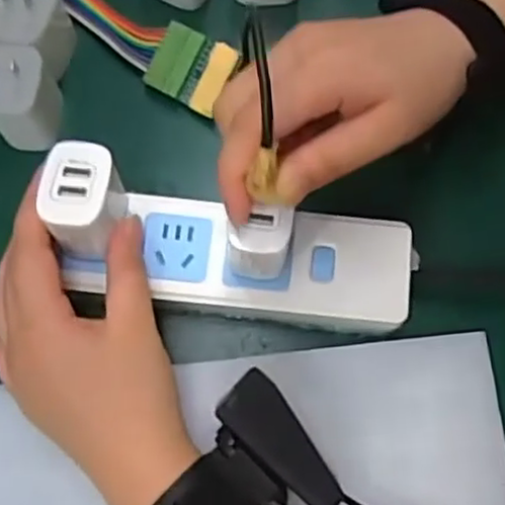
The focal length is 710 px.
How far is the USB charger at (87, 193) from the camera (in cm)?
33.8
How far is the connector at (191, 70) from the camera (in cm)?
41.1
